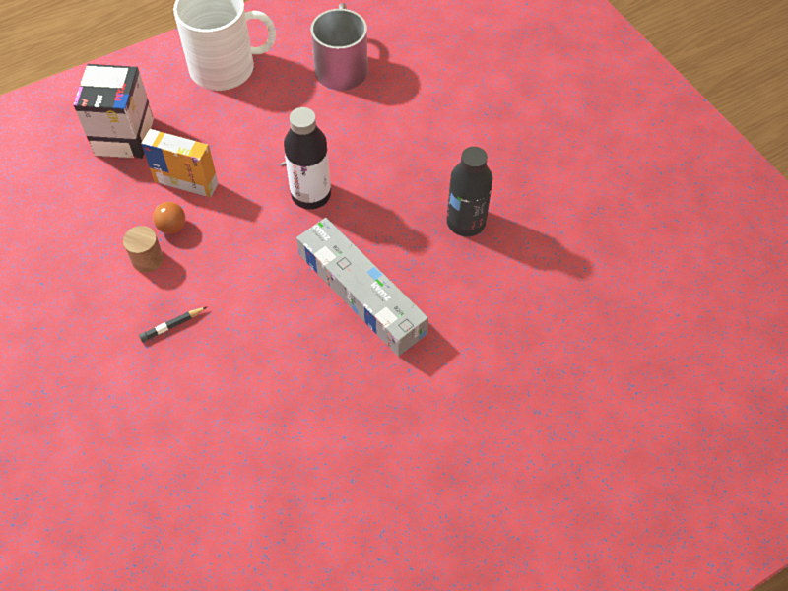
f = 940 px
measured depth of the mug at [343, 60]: 125 cm
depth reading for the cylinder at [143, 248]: 111 cm
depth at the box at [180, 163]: 115 cm
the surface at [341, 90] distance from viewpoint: 130 cm
